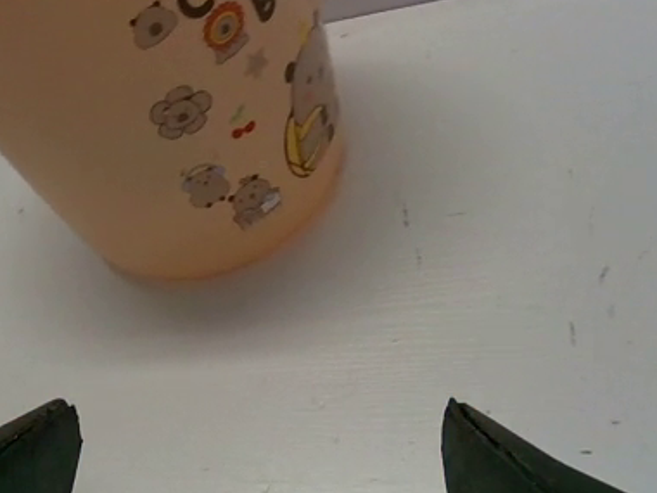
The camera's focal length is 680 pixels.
Left of the end effector or right of it, where's the tall round orange plastic bin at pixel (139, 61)?
left
How far does the hand have to reach forward to get level with the tall round orange plastic bin?
8.5 inches
